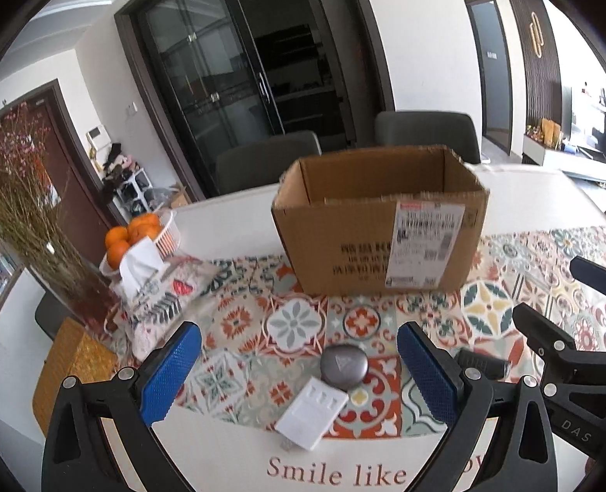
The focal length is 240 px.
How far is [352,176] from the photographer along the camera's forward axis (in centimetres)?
35.5

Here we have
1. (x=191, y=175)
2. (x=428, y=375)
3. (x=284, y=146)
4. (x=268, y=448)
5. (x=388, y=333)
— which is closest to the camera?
(x=428, y=375)

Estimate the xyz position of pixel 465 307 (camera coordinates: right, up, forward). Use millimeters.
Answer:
(220, -80, 259)

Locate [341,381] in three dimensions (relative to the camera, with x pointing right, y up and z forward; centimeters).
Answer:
(4.2, -14.3, 22.0)

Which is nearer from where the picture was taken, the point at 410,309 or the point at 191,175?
the point at 410,309

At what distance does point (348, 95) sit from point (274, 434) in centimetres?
168.9

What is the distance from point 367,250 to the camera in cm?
26.1

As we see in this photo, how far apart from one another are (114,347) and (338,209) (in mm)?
514

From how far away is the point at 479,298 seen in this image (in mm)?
261

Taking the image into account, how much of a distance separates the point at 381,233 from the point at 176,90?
1.786 meters

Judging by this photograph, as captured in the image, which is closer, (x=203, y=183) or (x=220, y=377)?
(x=220, y=377)

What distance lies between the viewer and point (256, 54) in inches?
43.03

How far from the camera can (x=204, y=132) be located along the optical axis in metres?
1.493

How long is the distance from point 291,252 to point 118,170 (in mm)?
1894

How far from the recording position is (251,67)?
1.151m

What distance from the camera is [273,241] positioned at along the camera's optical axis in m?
0.473

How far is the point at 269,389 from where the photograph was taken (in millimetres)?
253

